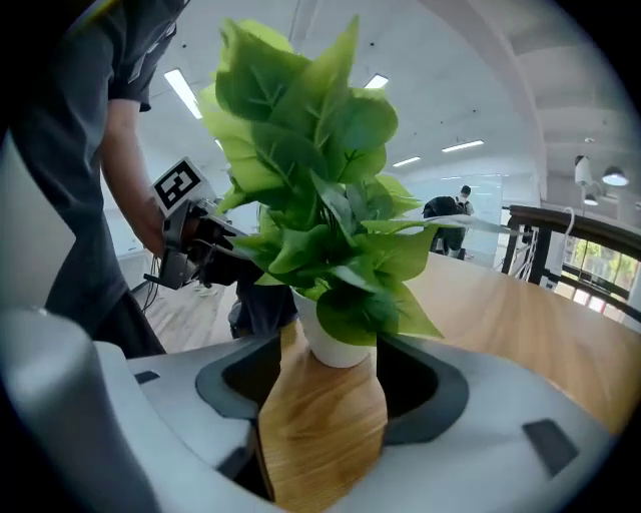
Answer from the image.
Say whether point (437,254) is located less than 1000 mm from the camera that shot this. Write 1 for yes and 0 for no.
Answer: 1
